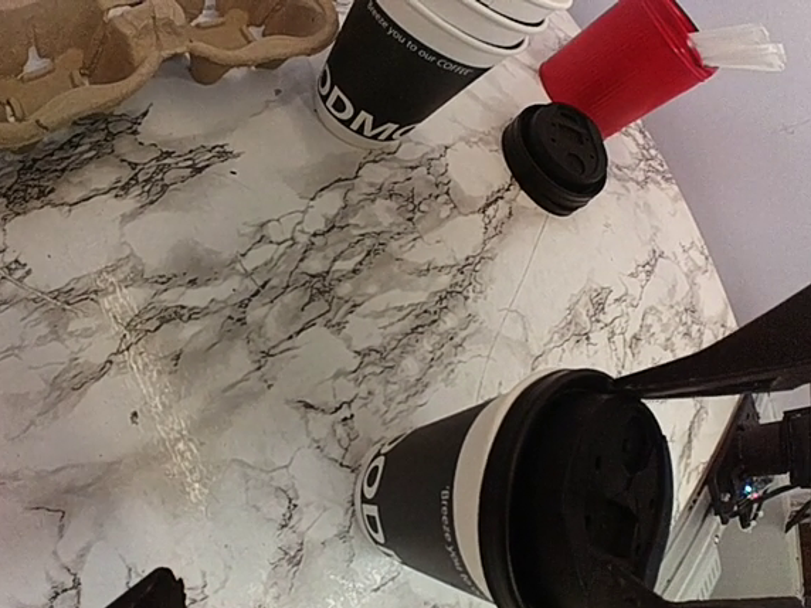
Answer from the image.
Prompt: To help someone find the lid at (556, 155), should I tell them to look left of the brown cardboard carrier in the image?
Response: No.

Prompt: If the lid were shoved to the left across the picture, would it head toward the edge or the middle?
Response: The middle.

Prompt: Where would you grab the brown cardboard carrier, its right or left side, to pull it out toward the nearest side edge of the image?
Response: Left.

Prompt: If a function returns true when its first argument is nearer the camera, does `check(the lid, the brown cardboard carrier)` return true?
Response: No.

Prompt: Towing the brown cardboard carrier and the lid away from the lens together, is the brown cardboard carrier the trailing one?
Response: Yes.

